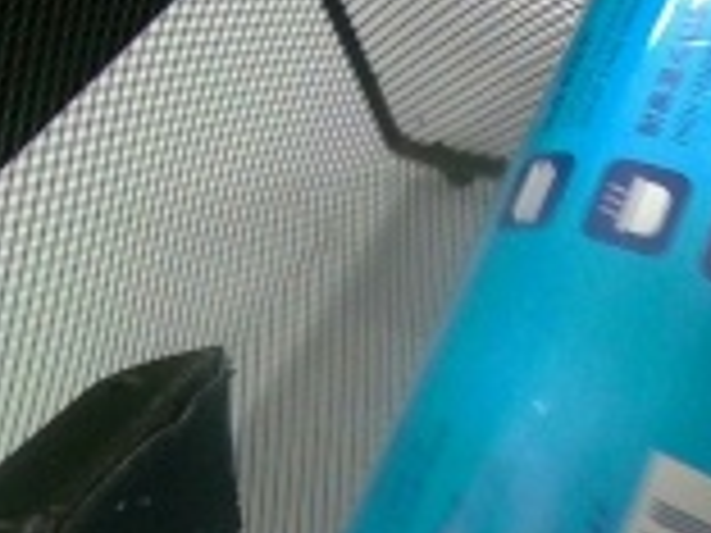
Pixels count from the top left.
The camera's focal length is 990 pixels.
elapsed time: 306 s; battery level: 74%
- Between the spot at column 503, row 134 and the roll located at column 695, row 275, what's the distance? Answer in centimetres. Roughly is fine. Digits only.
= 19
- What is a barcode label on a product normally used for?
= It is scanned to identify the product, such as at a checkout.
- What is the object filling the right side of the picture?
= A shiny blue cylindrical package
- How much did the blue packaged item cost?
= The photo doesn't show its price, so I can't tell.
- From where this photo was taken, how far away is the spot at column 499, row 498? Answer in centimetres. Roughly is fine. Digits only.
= 12
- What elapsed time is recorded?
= 306 s
